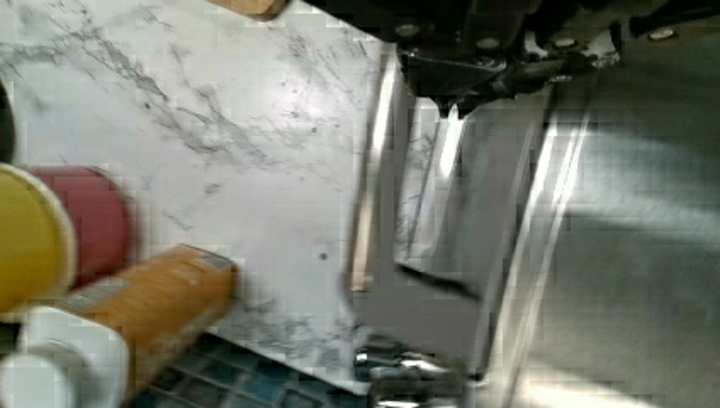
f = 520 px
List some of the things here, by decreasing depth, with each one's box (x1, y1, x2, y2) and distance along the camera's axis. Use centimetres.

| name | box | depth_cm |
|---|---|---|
| red container | [29, 167, 132, 289] | 39.8 |
| yellow container | [0, 165, 76, 321] | 33.6 |
| orange bottle | [0, 245, 238, 408] | 27.2 |

